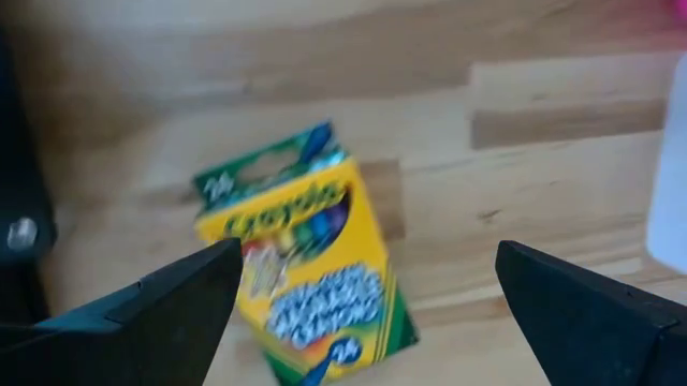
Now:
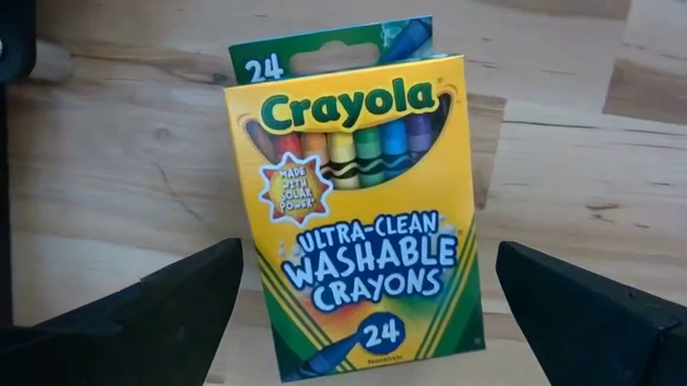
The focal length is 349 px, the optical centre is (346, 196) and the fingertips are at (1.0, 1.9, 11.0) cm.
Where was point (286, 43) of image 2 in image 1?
[231, 164]
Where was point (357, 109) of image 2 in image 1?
[290, 212]
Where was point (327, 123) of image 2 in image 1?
[272, 226]
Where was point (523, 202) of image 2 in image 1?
[432, 225]
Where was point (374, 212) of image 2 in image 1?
[319, 273]
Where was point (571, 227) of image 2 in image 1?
[470, 234]
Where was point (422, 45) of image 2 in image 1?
[326, 142]
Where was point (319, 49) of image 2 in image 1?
[255, 162]
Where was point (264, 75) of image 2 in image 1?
[219, 192]
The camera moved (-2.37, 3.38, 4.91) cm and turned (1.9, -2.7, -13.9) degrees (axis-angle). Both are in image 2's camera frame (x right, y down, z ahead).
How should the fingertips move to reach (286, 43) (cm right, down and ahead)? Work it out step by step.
Same point in image 1: (231, 164)
Lens distortion: small
With the camera's turn undone = (231, 164) rotated by (-1.9, 2.7, 13.9) degrees = (259, 152)
Parallax in y = 152 - 43 = 109 px
Pixels from centre = 152 - 196 = -44 px
Depth = (focal length * move down - pixels from centre * move ahead) / parallax = (349 * 3.38 - (-44) * 4.91) / 109 = (1179.62 - (-216.04)) / 109 = 1395.66 / 109 = 12.8 cm
Right of the camera = (x - centre x) * depth / focal length = (286 - 346) * 12.8 / 349 = -2.2 cm
Down from the camera = (y - centre y) * depth / focal length = (43 - 196) * 12.8 / 349 = -5.6 cm
Offset = (right, down, depth) - fingertips = (-2.2, -5.6, 12.8) - (1.0, 1.9, 11.0) = (-3.2, -7.5, 1.8) cm
Between the fingers? no
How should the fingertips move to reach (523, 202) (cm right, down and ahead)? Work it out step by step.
Same point in image 1: (432, 225)
Lens distortion: small
With the camera's turn undone = (432, 225) rotated by (-1.9, 2.7, 13.9) degrees = (439, 259)
Parallax in x = 439 - 523 = -84 px
Pixels from centre = 439 - 346 = 93 px
Depth = (focal length * move right - pixels from centre * move ahead) / parallax = (349 * (-2.37) - 93 * 4.91) / (-84) = (-827.13 - 456.63) / (-84) = -1283.76 / (-84) = 15.3 cm
Right of the camera = (x - centre x) * depth / focal length = (523 - 346) * 15.3 / 349 = 7.8 cm
Down from the camera = (y - centre y) * depth / focal length = (202 - 196) * 15.3 / 349 = 0.3 cm
Offset = (right, down, depth) - fingertips = (7.8, 0.3, 15.3) - (1.0, 1.9, 11.0) = (6.8, -1.6, 4.3) cm
Between the fingers? no
